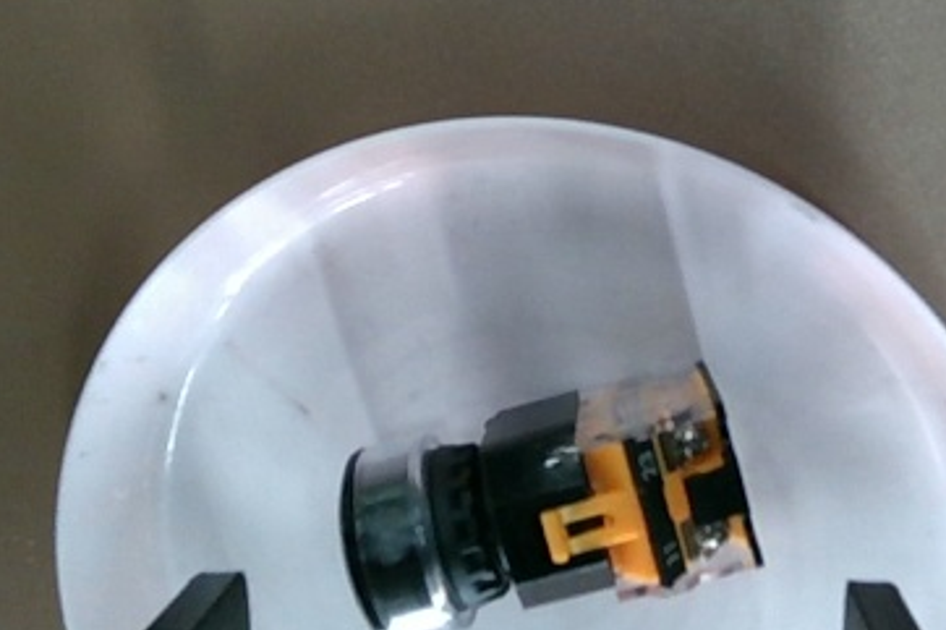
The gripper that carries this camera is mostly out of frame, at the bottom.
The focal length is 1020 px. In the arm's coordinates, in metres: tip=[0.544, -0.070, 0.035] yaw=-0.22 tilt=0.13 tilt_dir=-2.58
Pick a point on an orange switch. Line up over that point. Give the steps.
Orange switch: at (568, 516)
Spot straight below the gripper: (557, 599)
Offset right in the picture ≈ 0.003 m
Offset up in the picture ≈ 0.015 m
Picture right, in the arm's axes = (cos(yaw), sin(yaw)) = (cos(-0.22), sin(-0.22)) = (0.976, -0.218)
Picture up, in the arm's axes = (-sin(yaw), cos(yaw)) = (0.218, 0.976)
Move = offset right · picture right + offset up · picture up = 0.003 · (0.976, -0.218) + 0.015 · (0.218, 0.976) = (0.006, 0.014) m
Goal = tip + move = (0.544, -0.070) + (0.006, 0.014) = (0.550, -0.056) m
Length of the move = √(0.006² + 0.014²) = 0.015 m
Lined up already (within 0.02 m)? 0.015 < 0.02, so yes
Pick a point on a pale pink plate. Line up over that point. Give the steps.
Pale pink plate: at (563, 192)
Spot straight below the gripper: (557, 599)
Offset right in the picture ≈ -0.002 m
Offset up in the picture ≈ 0.062 m
Picture right, in the arm's axes = (cos(yaw), sin(yaw)) = (cos(-0.22), sin(-0.22)) = (0.976, -0.218)
Picture up, in the arm's axes = (-sin(yaw), cos(yaw)) = (0.218, 0.976)
Move = offset right · picture right + offset up · picture up = -0.002 · (0.976, -0.218) + 0.062 · (0.218, 0.976) = (0.012, 0.061) m
Goal = tip + move = (0.544, -0.070) + (0.012, 0.061) = (0.556, -0.009) m
Length of the move = √(0.012² + 0.061²) = 0.062 m
Lined up already (within 0.02 m)? 0.062 ≥ 0.02, so no
